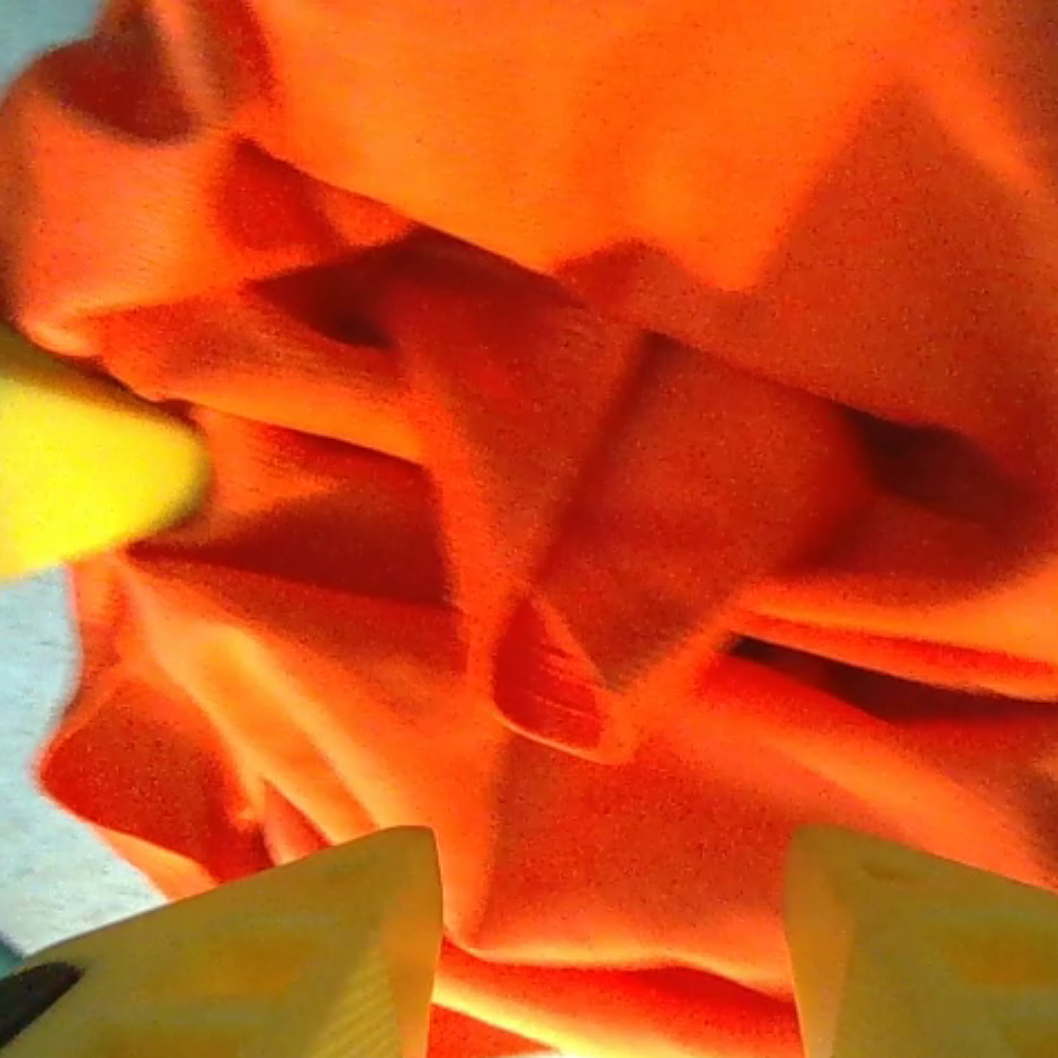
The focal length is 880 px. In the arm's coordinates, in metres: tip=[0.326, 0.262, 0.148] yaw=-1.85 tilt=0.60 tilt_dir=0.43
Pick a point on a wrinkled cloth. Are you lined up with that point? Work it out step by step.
Wrinkled cloth: pixel (752, 419)
Where the gripper would land, going straight down: (765, 733)
Offset right in the picture ≈ -0.003 m
Offset up in the picture ≈ 0.055 m
Picture right, in the arm's axes = (cos(yaw), sin(yaw)) = (cos(-1.85), sin(-1.85)) = (-0.276, -0.961)
Picture up, in the arm's axes = (-sin(yaw), cos(yaw)) = (0.961, -0.276)
Move = offset right * picture right + offset up * picture up = -0.003 * (-0.276, -0.961) + 0.055 * (0.961, -0.276) = (0.054, -0.012) m
Goal = tip + move = (0.326, 0.262) + (0.054, -0.012) = (0.380, 0.250) m
Length of the move = sqrt(0.054^2 + (-0.012)^2) = 0.055 m
Lined up (within 0.02 m)? 0.055 >= 0.02, so no
